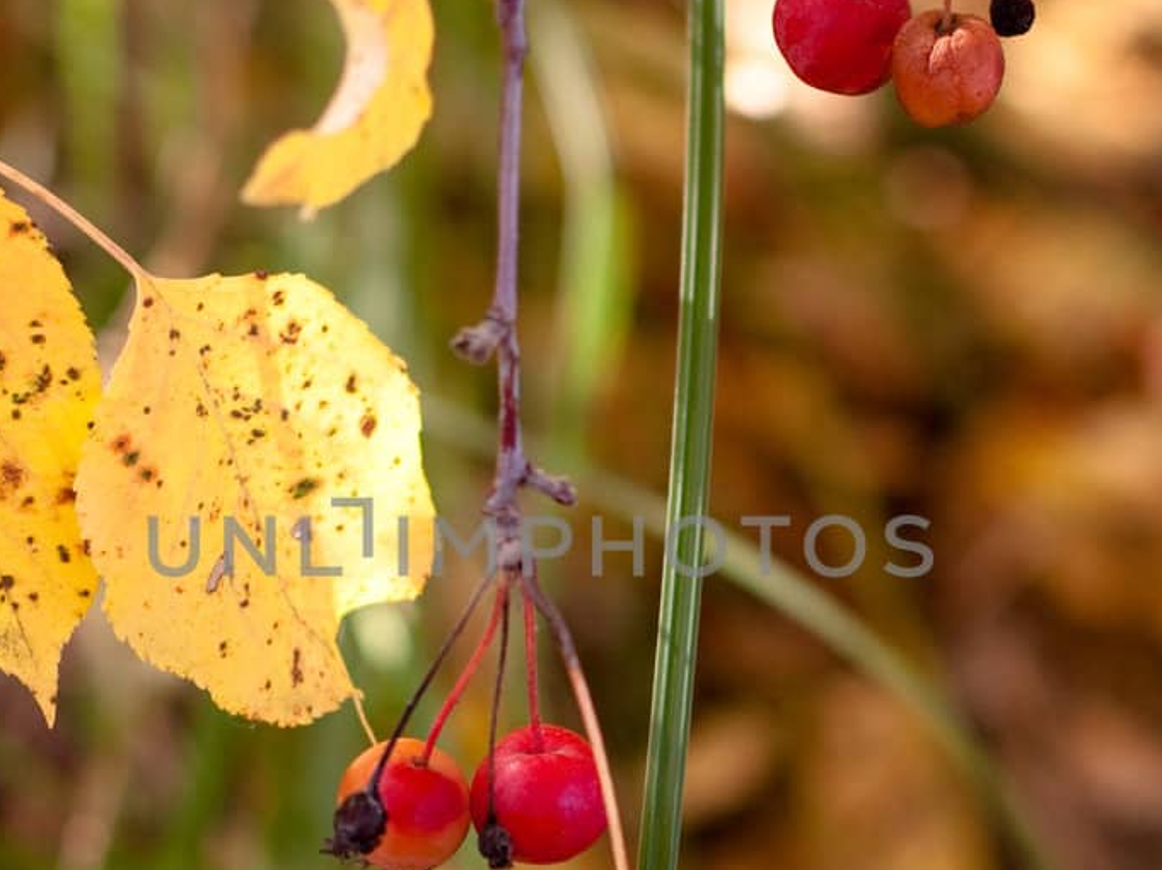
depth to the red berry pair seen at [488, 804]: 25.0 cm
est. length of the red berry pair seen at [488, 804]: 2.1 cm
